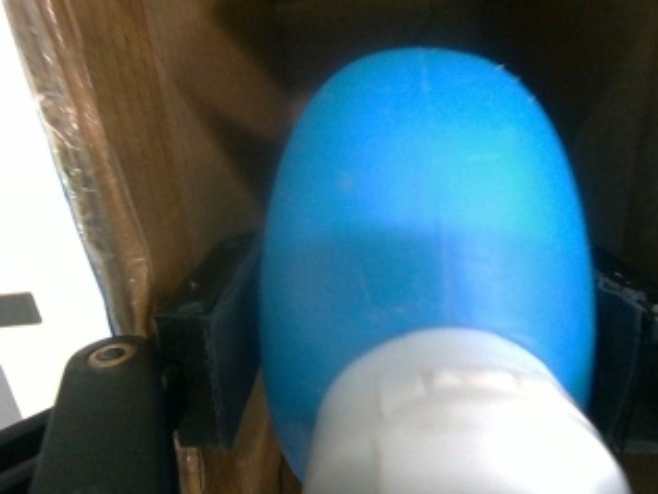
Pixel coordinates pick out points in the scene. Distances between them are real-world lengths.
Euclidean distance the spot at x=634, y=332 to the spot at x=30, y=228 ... 29.7 cm.
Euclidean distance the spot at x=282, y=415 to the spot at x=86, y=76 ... 5.9 cm.
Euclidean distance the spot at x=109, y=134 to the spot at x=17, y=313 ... 28.1 cm.
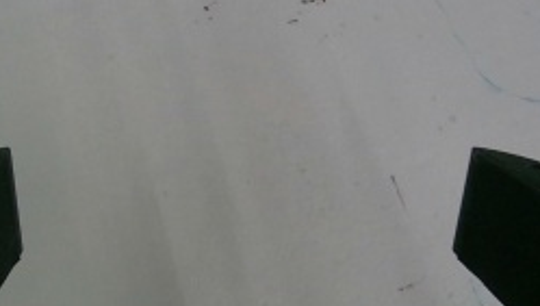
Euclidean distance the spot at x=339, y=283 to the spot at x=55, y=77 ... 14.7 cm.
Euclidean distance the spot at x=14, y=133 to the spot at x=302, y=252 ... 12.8 cm.
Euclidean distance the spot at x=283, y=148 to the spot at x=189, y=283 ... 6.8 cm.
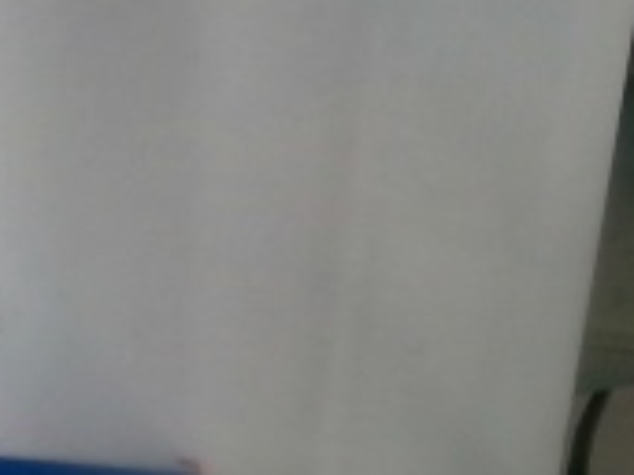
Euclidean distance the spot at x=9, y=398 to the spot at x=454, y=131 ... 19.9 cm.
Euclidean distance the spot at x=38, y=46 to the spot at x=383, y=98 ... 11.9 cm.
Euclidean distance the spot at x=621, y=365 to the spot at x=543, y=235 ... 18.5 cm.
